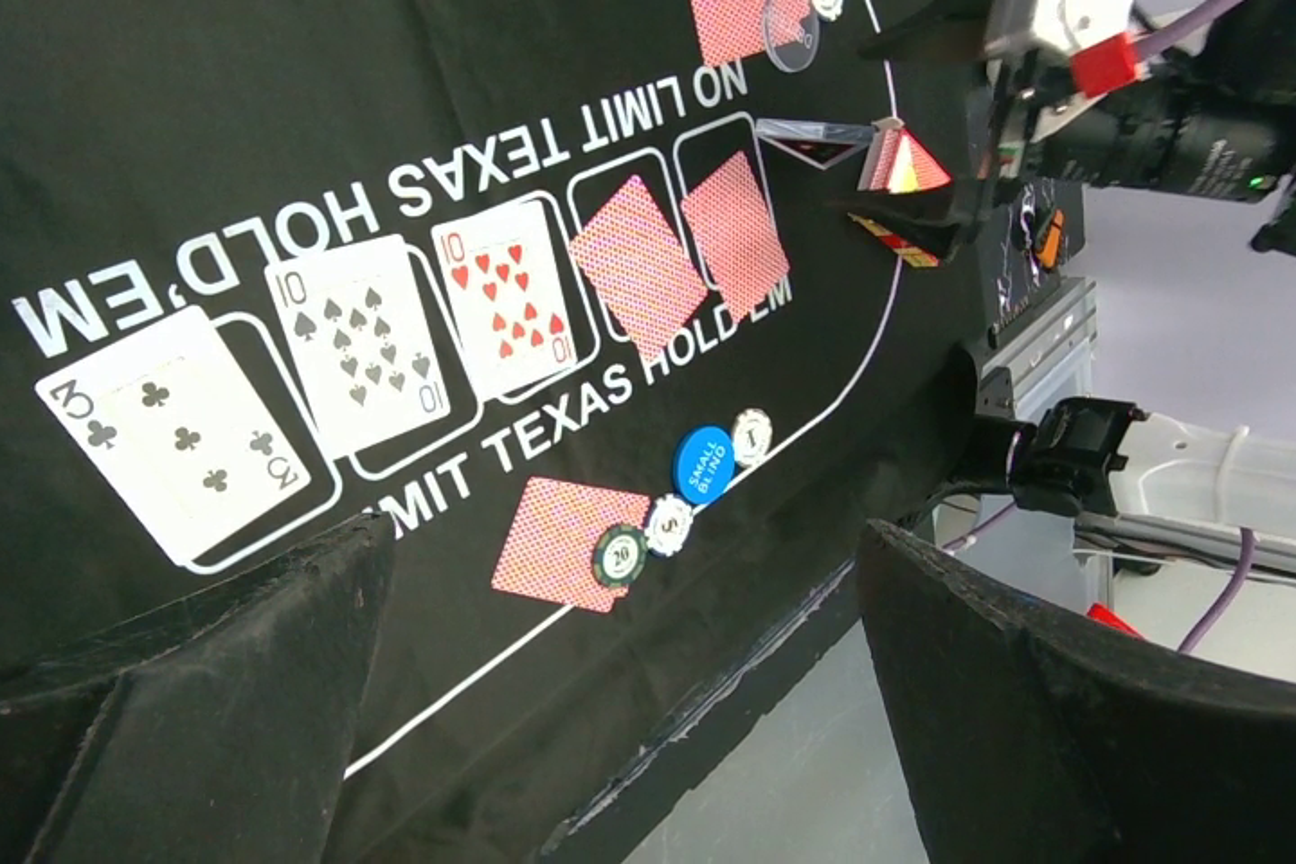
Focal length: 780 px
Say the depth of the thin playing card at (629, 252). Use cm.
about 43.5 cm

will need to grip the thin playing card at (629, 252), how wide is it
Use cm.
about 8.4 cm

